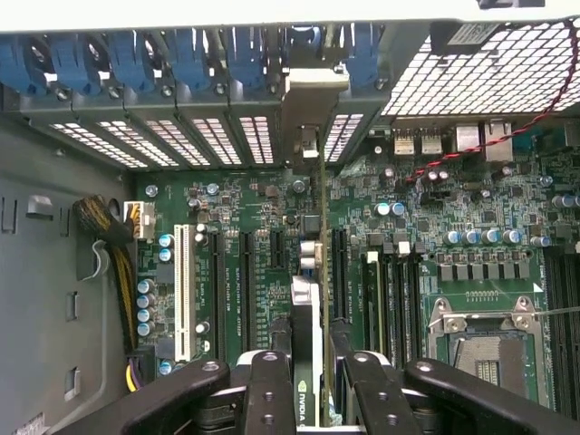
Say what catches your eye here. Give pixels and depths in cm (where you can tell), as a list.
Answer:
- motherboard (418, 218): 24.3 cm
- gpu (313, 300)

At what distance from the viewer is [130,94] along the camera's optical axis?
13.7cm

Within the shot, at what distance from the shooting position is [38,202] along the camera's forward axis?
0.16m

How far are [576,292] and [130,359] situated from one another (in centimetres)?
29.3

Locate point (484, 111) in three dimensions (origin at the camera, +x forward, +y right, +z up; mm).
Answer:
(206, 114, 64)

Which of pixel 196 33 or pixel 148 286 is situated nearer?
pixel 196 33

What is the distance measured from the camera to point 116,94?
13.6cm

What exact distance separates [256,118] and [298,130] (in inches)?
0.77

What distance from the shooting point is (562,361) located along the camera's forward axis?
0.769 ft

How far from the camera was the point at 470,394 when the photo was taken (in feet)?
0.28

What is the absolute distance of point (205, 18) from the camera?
0.10m

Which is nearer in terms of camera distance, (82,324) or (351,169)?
(82,324)

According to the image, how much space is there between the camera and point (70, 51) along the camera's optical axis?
12.2cm

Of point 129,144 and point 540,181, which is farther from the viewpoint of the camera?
point 540,181

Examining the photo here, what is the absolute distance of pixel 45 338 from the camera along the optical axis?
6.34 inches

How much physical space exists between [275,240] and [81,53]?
5.81 inches

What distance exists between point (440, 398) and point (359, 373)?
0.85 inches

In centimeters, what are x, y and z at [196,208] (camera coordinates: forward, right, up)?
(24.1, -6.3, 0.9)
